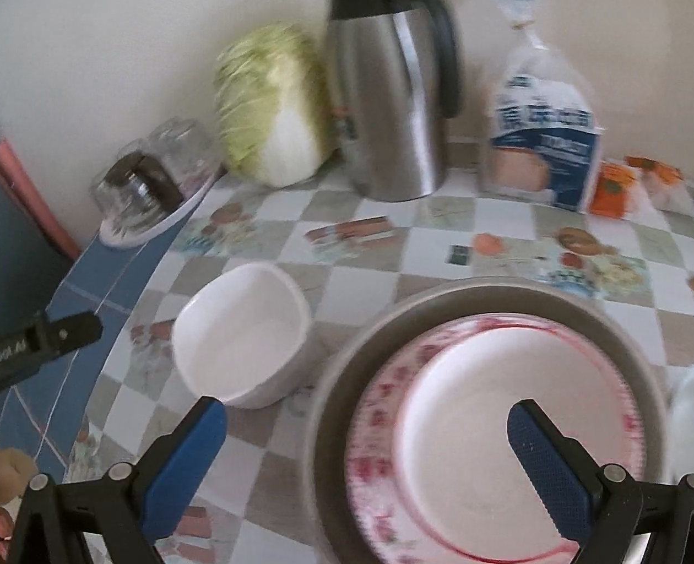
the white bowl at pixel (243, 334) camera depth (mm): 306
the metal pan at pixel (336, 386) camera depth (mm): 195
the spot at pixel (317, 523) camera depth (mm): 145
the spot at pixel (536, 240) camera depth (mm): 302
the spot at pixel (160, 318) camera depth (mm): 346
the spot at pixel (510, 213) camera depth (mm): 332
